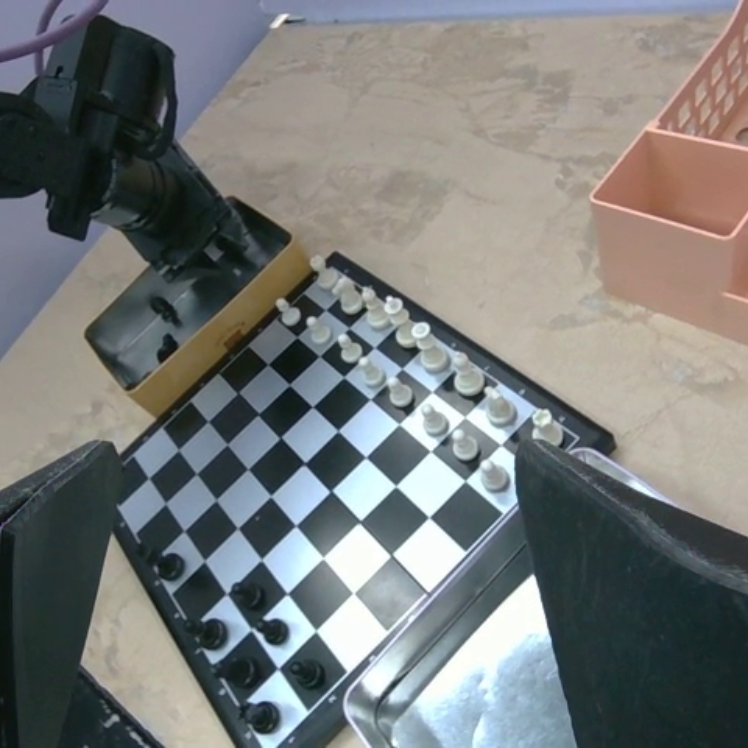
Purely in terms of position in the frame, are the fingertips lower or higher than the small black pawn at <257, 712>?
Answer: higher
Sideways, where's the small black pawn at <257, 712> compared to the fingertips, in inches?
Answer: 1.4 left
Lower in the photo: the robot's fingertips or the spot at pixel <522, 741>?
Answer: the spot at pixel <522, 741>
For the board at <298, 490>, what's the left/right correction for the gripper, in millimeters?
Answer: 15 left
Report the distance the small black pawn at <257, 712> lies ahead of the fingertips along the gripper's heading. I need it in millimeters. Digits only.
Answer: 12
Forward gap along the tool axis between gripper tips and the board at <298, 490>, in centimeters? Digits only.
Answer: 15.2
